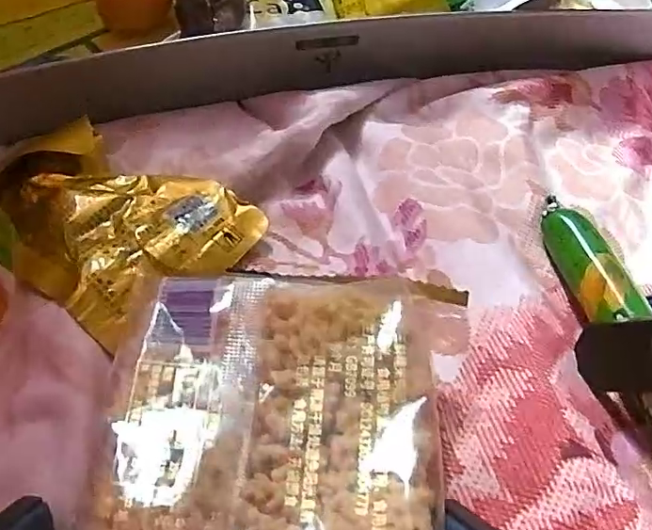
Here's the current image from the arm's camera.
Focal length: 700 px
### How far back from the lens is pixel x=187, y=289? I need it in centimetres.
16.2

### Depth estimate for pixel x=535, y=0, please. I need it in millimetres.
265

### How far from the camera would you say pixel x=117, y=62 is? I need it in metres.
0.247

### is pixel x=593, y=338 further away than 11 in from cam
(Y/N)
N

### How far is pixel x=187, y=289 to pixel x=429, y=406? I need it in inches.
2.4

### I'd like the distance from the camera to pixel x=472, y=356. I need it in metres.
0.189

